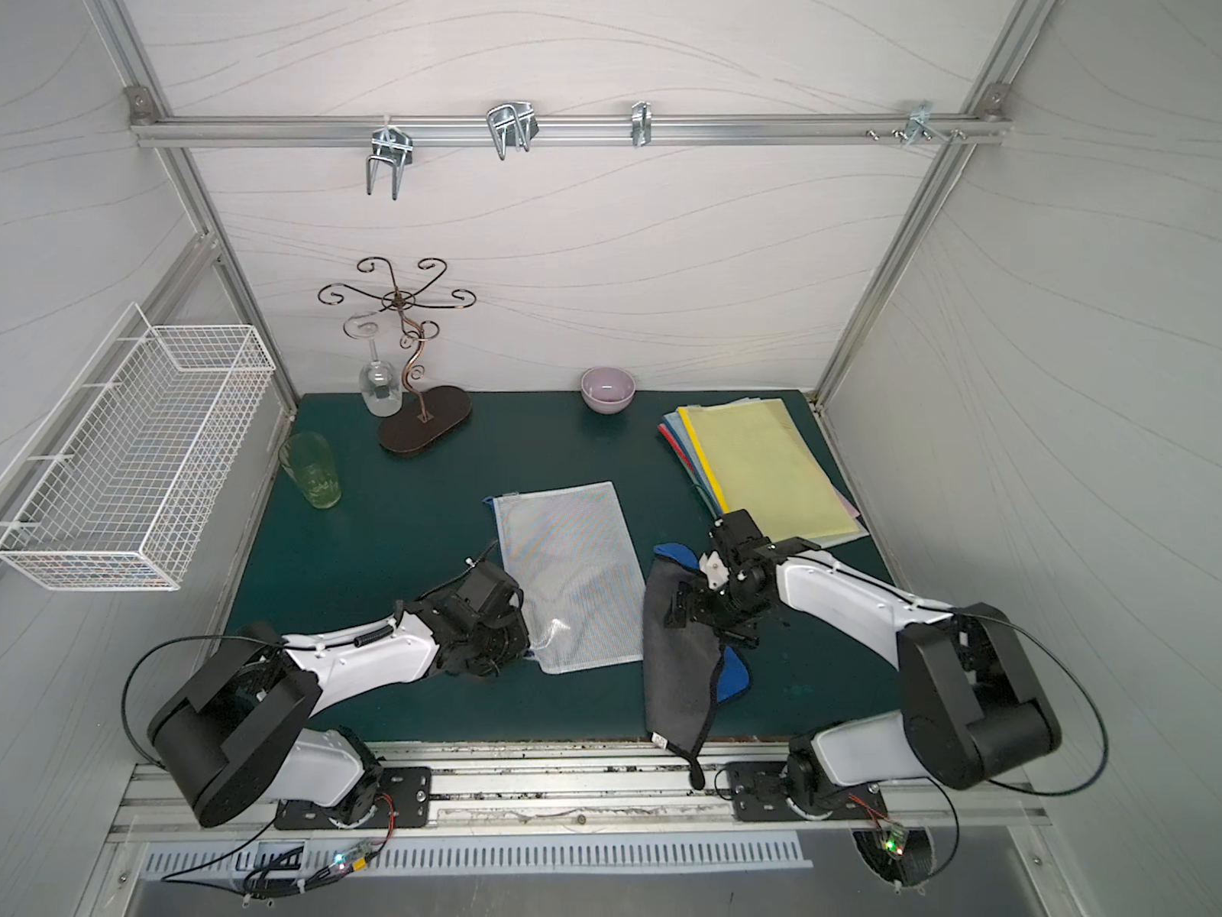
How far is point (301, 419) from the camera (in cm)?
121.1
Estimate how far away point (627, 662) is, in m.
0.865
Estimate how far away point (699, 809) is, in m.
0.742
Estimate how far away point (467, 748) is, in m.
0.818
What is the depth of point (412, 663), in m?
0.588
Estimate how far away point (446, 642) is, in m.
0.629
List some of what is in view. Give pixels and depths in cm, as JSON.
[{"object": "white vent strip", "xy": [744, 849], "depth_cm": 71.6}, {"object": "green plastic cup", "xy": [315, 477], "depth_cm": 101.3}, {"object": "dark oval stand base", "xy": [427, 419], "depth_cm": 118.5}, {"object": "hanging wine glass", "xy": [378, 392], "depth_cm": 98.1}, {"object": "lilac ceramic bowl", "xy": [605, 391], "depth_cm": 121.4}]
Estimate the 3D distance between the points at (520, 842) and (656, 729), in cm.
23.2
